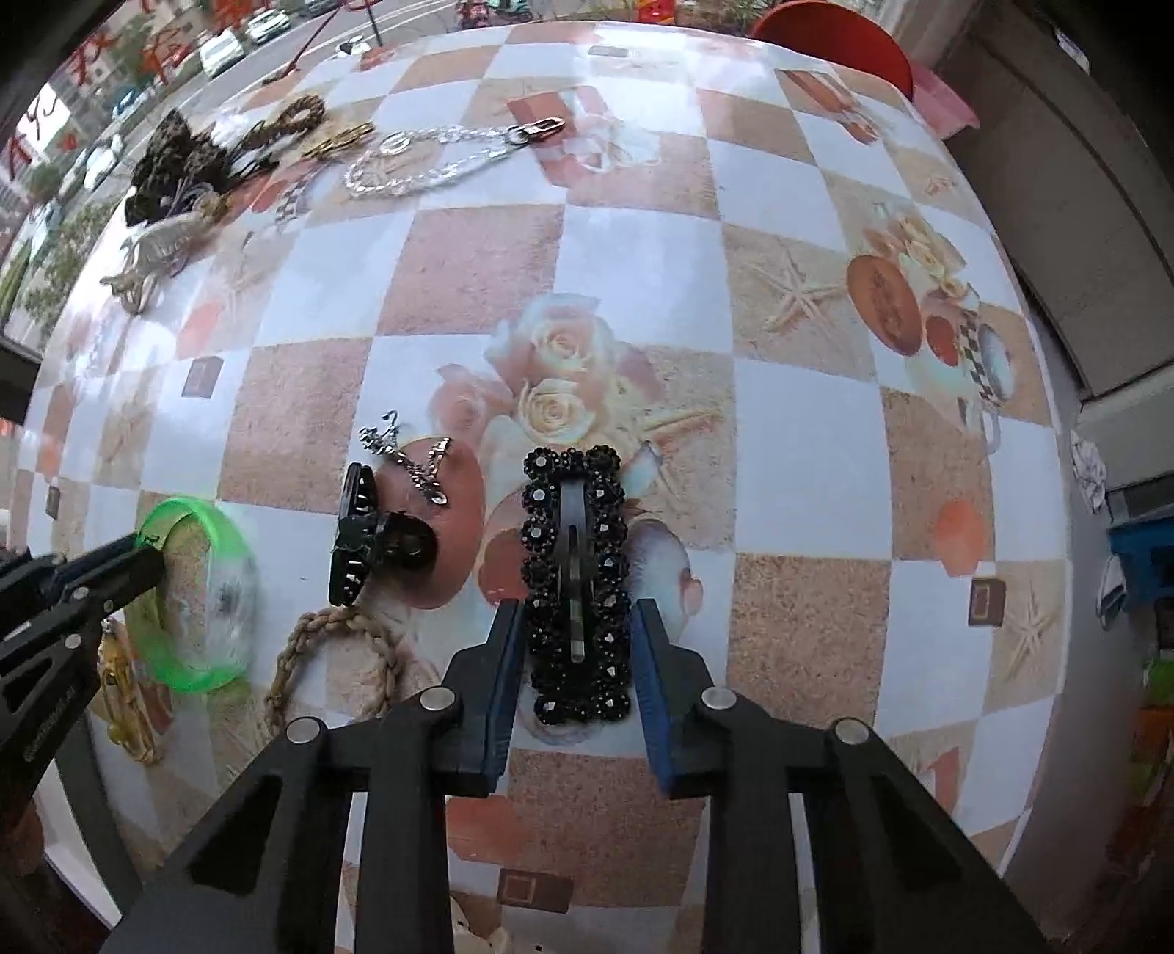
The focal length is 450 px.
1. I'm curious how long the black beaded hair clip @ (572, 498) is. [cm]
8.2 centimeters
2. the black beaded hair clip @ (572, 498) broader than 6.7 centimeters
No
